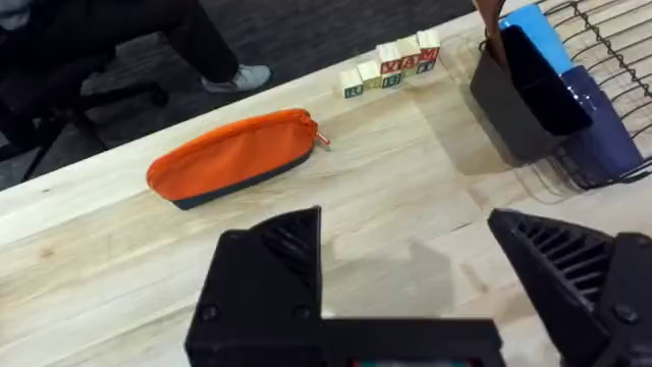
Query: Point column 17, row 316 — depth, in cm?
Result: I'd estimate 50.3cm.
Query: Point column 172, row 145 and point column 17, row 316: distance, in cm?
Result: Around 30.9cm, point to point.
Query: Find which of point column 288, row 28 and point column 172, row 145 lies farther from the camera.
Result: Point column 288, row 28, I'd say.
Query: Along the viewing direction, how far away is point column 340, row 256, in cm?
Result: 50.8cm, roughly.
